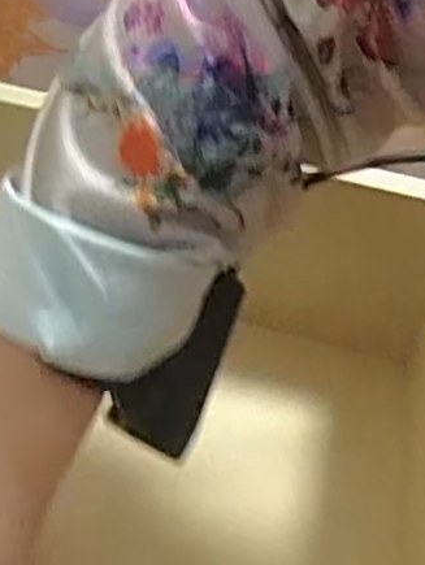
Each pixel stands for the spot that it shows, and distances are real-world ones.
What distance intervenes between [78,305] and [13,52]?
29.0 centimetres

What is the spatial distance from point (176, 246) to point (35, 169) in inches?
2.08

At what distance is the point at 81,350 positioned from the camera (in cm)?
25.9

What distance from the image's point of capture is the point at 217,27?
0.804 feet

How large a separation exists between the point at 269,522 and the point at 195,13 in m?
0.238

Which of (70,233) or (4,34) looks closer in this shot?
(70,233)

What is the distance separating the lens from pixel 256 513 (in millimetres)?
391

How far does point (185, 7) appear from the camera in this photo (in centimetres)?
24.7

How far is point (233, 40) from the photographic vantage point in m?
0.246

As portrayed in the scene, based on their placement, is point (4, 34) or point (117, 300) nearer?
point (117, 300)

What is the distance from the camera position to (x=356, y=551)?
38.3 cm

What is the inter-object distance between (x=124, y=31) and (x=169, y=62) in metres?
0.021

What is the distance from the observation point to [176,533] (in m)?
0.385

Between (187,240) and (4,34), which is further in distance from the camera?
(4,34)

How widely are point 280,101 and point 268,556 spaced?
21.8 centimetres

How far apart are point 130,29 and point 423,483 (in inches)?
9.73

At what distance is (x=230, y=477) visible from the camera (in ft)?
1.307

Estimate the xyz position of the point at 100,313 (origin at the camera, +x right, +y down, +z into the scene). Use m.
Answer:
(-0.034, 0.009, 0.256)

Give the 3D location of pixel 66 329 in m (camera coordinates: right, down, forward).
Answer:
(-0.044, 0.013, 0.256)

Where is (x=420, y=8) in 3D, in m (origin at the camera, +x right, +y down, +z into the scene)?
(0.062, -0.081, 0.232)

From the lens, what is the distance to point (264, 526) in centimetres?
38.9
